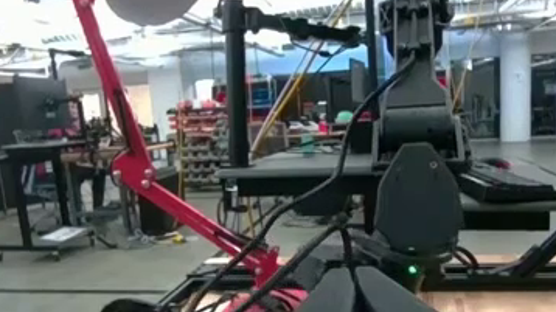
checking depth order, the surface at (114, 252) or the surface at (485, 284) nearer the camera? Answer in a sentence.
The surface at (485, 284) is closer to the camera.
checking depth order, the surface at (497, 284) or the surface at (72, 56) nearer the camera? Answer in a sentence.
The surface at (497, 284) is closer to the camera.
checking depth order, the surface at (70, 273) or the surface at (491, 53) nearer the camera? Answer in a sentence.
The surface at (70, 273) is closer to the camera.
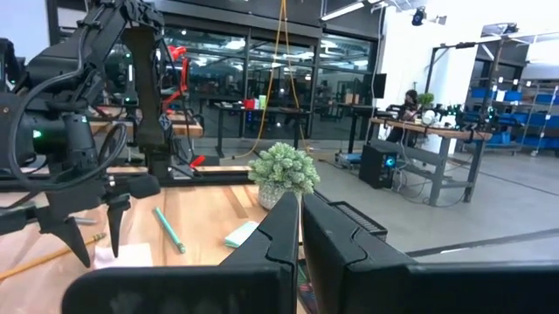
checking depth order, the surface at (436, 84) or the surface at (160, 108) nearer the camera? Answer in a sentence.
The surface at (160, 108) is closer to the camera.
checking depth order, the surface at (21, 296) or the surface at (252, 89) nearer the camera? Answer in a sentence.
The surface at (21, 296) is closer to the camera.
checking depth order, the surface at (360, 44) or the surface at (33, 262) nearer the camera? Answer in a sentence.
The surface at (33, 262) is closer to the camera.
